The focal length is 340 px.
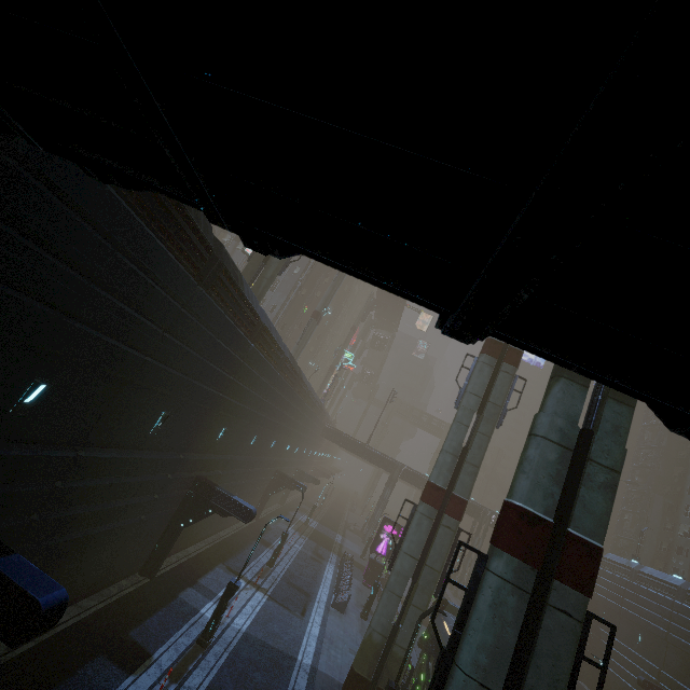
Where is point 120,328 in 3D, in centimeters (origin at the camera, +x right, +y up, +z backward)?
(-601, 45, -922)

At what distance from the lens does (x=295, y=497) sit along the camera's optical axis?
55.1 metres

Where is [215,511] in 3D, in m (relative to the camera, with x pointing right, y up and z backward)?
(-6.55, -8.40, -17.39)

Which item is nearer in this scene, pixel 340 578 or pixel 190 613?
pixel 190 613

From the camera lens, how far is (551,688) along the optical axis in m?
7.11

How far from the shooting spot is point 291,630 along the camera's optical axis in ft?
61.2

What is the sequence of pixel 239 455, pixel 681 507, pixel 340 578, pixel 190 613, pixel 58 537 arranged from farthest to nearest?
1. pixel 681 507
2. pixel 340 578
3. pixel 239 455
4. pixel 190 613
5. pixel 58 537

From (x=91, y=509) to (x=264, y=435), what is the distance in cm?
1546

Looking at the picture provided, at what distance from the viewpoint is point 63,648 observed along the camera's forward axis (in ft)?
36.1

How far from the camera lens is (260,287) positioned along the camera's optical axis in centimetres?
2231

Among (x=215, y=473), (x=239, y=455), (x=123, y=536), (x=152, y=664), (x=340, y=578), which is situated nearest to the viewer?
(x=152, y=664)

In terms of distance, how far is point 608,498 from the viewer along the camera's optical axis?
820 cm

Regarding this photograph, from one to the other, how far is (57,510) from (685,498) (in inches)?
2987

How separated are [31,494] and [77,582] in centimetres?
647

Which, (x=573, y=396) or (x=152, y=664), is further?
(x=152, y=664)

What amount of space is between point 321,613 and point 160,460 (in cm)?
1620

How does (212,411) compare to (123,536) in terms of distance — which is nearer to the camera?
(123,536)

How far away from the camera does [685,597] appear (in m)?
32.3

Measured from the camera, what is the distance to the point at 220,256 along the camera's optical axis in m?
13.0

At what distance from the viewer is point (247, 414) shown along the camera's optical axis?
20.7 metres

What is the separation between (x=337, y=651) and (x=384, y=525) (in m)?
14.9

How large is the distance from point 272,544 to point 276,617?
10792 mm

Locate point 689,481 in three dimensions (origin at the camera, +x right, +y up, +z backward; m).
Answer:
(52.98, -20.98, -53.06)
